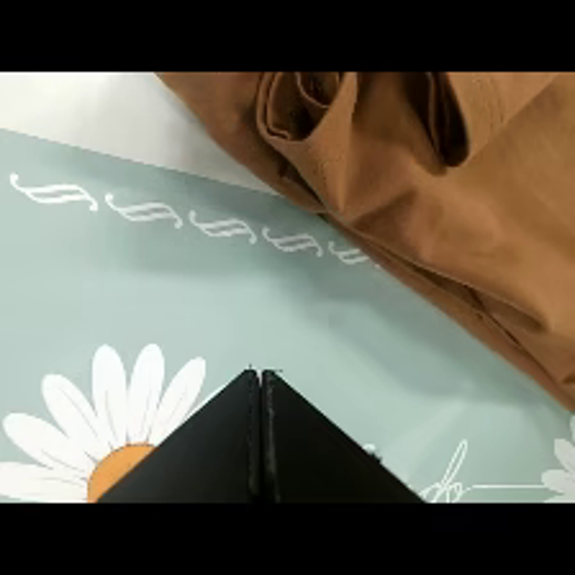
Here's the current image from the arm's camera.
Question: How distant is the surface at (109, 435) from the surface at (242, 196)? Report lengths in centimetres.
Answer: My estimate is 11.3 centimetres.

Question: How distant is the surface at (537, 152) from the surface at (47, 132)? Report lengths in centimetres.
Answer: My estimate is 23.4 centimetres.

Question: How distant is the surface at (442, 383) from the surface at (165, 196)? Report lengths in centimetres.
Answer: My estimate is 17.9 centimetres.

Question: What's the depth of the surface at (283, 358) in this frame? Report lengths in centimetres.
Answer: Estimated at 28.2 centimetres.

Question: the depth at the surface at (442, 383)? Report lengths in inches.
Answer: Estimated at 12.9 inches.

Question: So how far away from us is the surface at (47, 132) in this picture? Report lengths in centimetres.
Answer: Maybe 22.6 centimetres.

